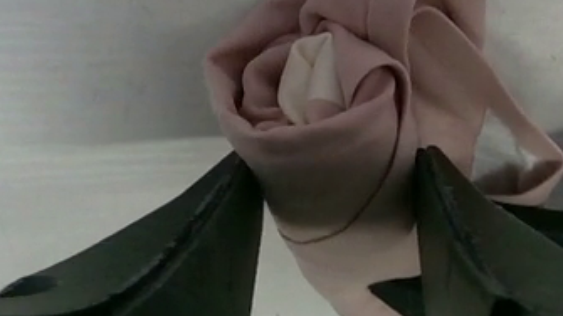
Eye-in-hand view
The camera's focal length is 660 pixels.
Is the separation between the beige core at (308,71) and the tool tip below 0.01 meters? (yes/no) no
